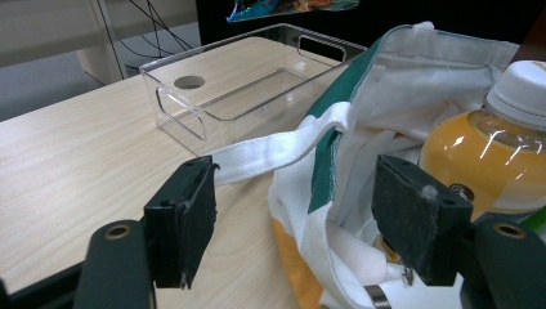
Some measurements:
What's the range from the camera to the spot at (161, 179)?
1: 29 cm
2: 47 cm
1
The spot at (295, 265) is further than the spot at (170, 246) by how much?
1: 4 cm
2: 7 cm
3: 11 cm
3
Where along the depth axis is the spot at (191, 80), counting from the camera?
1: 22 cm
2: 46 cm
2
Give the 3D distance separating the spot at (295, 265) and the spot at (191, 80).
1: 20 cm
2: 69 cm
3: 37 cm
4: 130 cm
3
Now find how far the spot at (179, 195) is from the spot at (219, 107).
1: 17 cm
2: 66 cm
3: 34 cm
3
